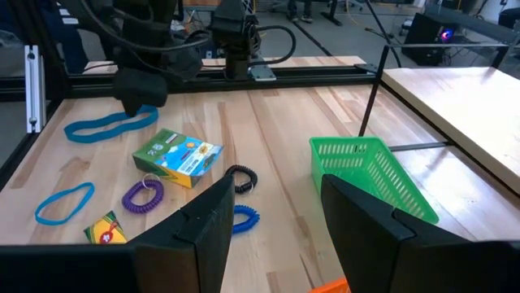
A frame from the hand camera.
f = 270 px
Estimate the vertical offset, in the gripper's frame, from the end-effector axis to the blue coil at (244, 226). Roughly is fine. Looks like 15 centimetres down.
Given the gripper's current pointing direction, how far ahead of the fingertips is the blue coil at (244, 226)? Roughly is fine. It's 17 centimetres.
how far left-right is the purple coil at (154, 184) relative to the hand
Roughly is fine. For the purple coil at (154, 184): 15 centimetres left.
